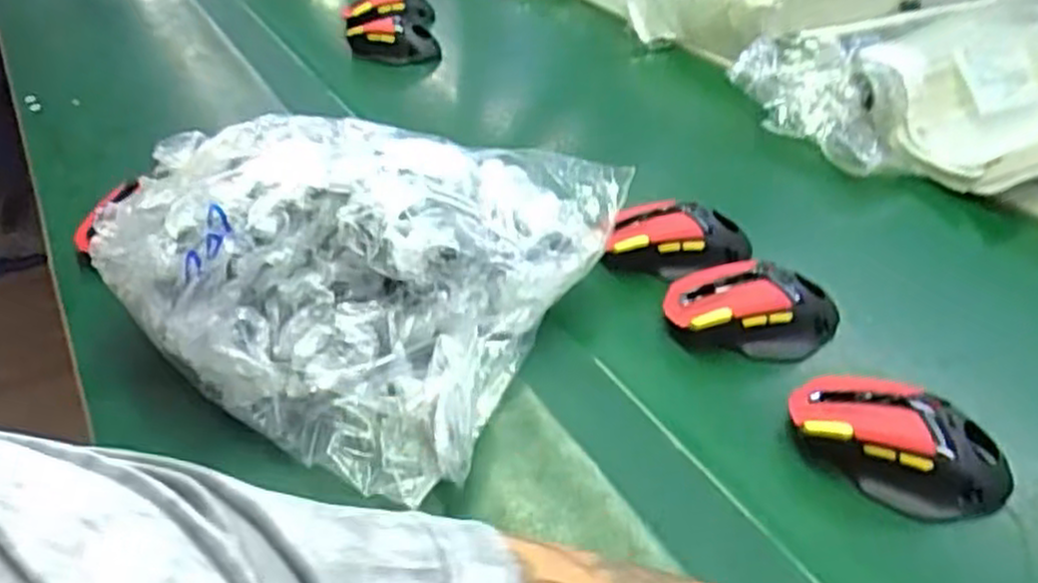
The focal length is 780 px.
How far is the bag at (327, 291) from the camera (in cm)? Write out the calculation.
Opposite edges: (152, 150), (519, 370)
Actual size: about 30.0 cm
Size in the image = sqrt((519 - 152)^2 + (370 - 150)^2) = 428 px
Distance = focal length * actual size / size in the image = 780 * 30.0 / 428 = 54.7 cm
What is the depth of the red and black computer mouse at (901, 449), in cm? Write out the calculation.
Opposite edges: (790, 392), (1007, 500)
Actual size: about 13.9 cm
Size in the image = sqrt((1007 - 790)^2 + (500 - 392)^2) = 242 px
Distance = focal length * actual size / size in the image = 780 * 13.9 / 242 = 44.8 cm
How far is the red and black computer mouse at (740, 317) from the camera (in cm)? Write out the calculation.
Opposite edges: (665, 293), (839, 323)
Actual size: about 12.2 cm
Size in the image = sqrt((839 - 665)^2 + (323 - 293)^2) = 177 px
Distance = focal length * actual size / size in the image = 780 * 12.2 / 177 = 53.8 cm
